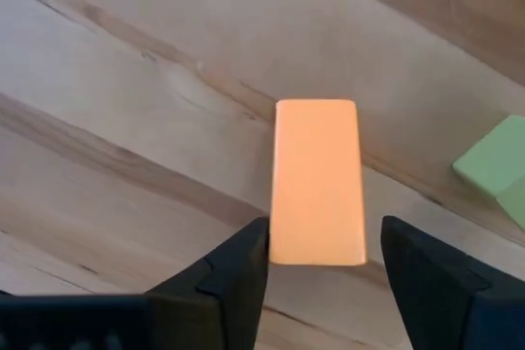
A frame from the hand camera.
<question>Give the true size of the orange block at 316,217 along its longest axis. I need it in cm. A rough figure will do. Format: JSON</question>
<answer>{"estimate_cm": 5}</answer>
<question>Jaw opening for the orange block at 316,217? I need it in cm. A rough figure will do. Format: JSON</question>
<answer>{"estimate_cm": 3}</answer>
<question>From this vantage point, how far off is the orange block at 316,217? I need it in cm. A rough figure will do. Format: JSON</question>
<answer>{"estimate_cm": 9}</answer>
